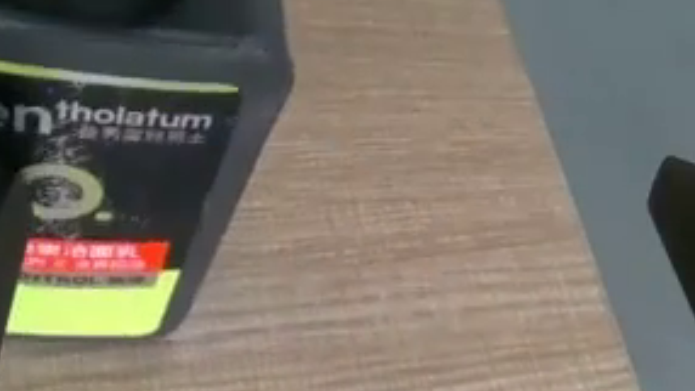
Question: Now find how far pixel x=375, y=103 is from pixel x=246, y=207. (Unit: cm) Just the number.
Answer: 5.9

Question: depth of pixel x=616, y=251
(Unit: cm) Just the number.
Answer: 121.6

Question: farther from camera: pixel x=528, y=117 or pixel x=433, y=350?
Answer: pixel x=528, y=117

